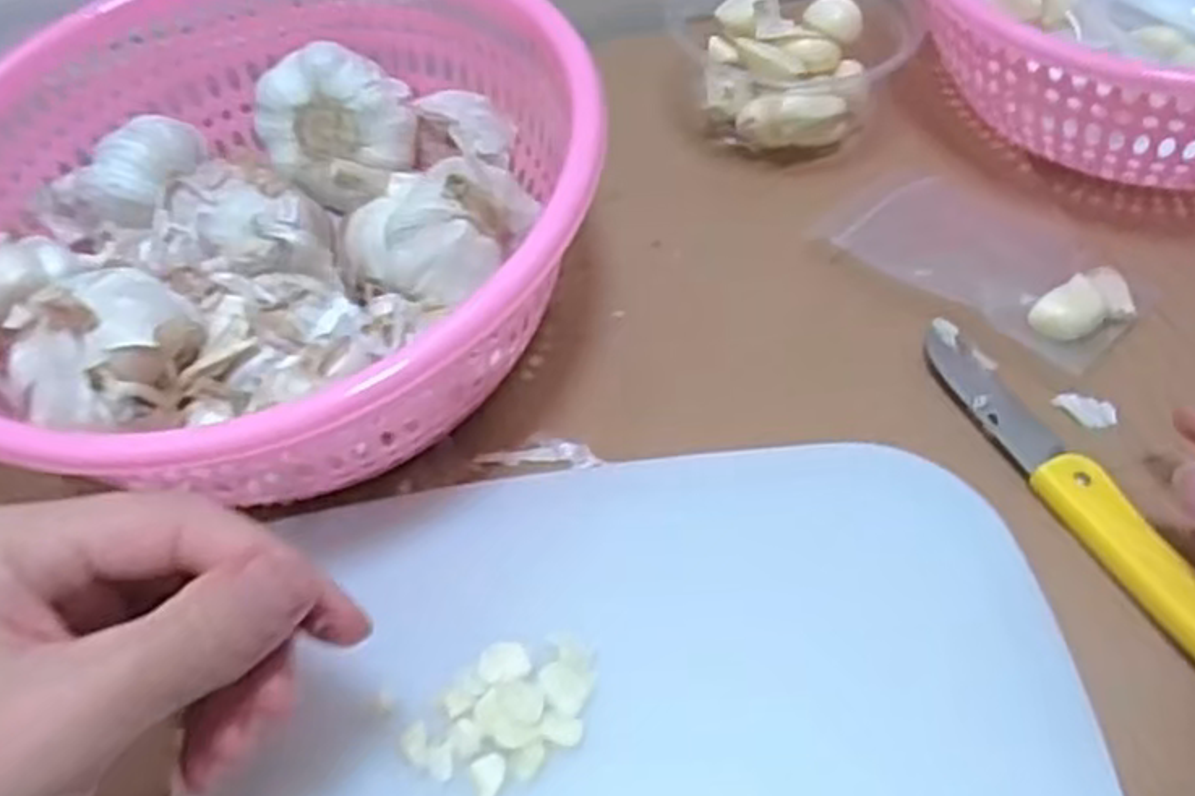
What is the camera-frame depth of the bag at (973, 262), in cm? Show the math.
Edge pixels: (855, 197), (1121, 335)
Real size across the view ≈ 12.1 cm
Apparent size = sqrt((1121 - 855)^2 + (335 - 197)^2) = 300 px
Focal length ≈ 1100 px
Distance = focal length * real size / apparent size = 1100 * 12.1 / 300 = 44.4 cm
